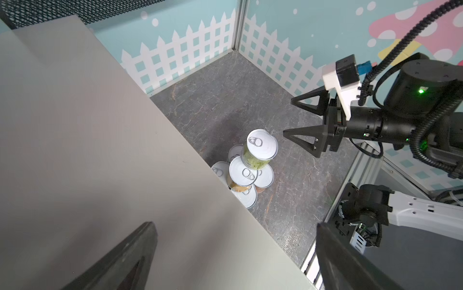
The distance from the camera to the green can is 15 inches.
